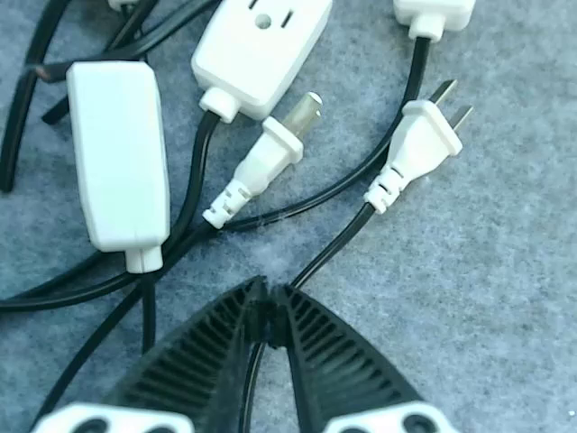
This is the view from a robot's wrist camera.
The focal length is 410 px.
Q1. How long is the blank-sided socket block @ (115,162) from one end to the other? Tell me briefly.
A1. 5.7cm.

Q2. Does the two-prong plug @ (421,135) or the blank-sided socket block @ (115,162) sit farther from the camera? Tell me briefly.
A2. The two-prong plug is further.

